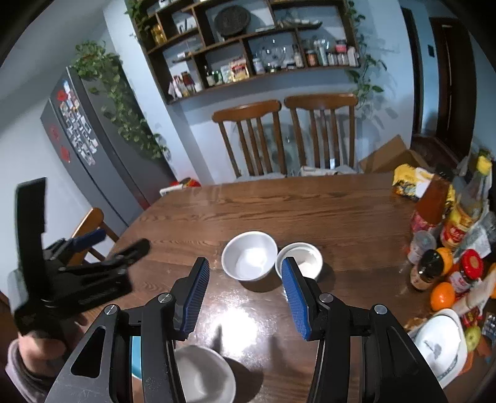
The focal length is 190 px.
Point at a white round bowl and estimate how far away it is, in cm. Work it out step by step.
Location: (248, 256)
Edges: (249, 231), (249, 281)
Size in pixels = 281 - 231 = 50 px
Actual size: about 10.8 cm
Distance = focal length * actual size / size in pixels = 190 * 10.8 / 50 = 41.0 cm
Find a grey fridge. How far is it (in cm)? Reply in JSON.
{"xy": [119, 179], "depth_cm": 112.9}
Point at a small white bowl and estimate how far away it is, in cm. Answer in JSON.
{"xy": [307, 256], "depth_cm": 34.4}
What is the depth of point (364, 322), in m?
0.06
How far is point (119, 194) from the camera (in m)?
1.25
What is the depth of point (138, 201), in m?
1.27
